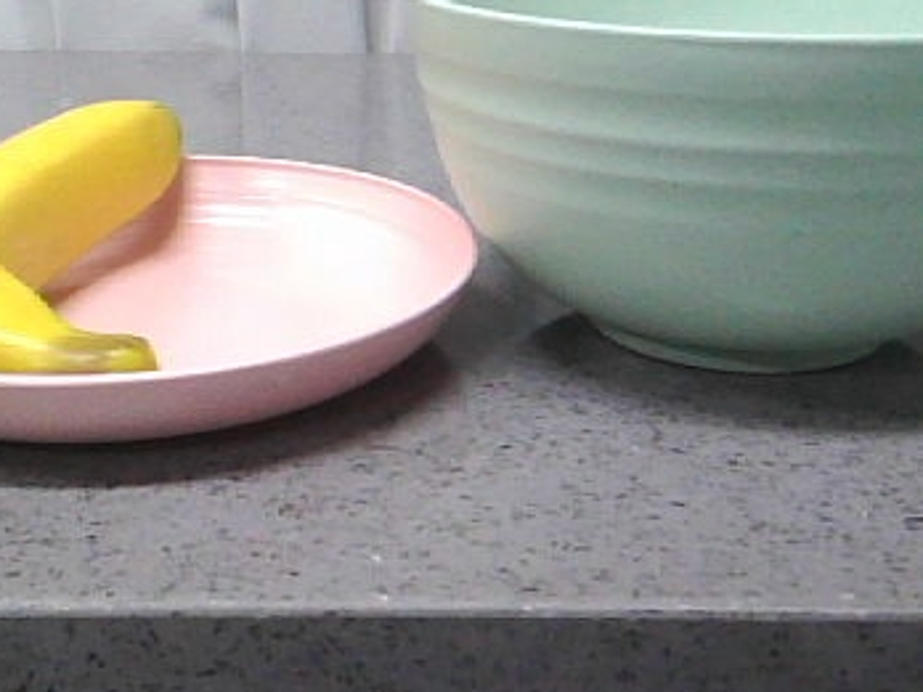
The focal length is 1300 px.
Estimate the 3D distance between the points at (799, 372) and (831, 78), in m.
0.101
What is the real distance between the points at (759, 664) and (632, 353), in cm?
12.8
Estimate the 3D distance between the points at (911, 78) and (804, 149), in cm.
2.5
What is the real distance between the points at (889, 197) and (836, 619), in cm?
9.5
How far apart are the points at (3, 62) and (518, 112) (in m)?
0.639
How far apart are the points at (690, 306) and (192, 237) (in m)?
0.203
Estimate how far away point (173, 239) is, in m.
0.450
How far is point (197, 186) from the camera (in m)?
0.458
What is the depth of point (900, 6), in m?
0.426
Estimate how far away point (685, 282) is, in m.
0.306
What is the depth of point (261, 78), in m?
0.842
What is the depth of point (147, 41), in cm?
83.5
